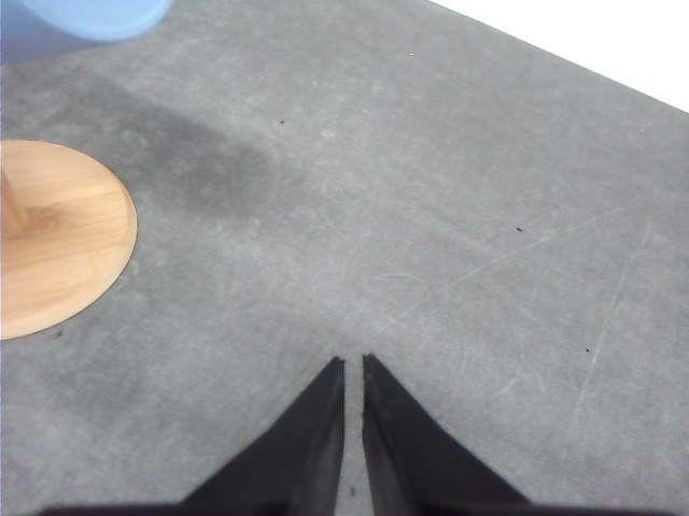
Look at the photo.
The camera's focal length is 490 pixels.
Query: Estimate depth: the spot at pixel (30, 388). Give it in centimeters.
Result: ~27.2 cm
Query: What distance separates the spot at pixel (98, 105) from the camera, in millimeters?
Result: ~392 mm
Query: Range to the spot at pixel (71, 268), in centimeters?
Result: ~30.2 cm
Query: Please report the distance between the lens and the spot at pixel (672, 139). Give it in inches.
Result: ~21.2 in
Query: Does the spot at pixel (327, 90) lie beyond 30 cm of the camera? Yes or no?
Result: yes
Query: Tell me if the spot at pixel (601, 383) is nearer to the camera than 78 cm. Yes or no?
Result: yes
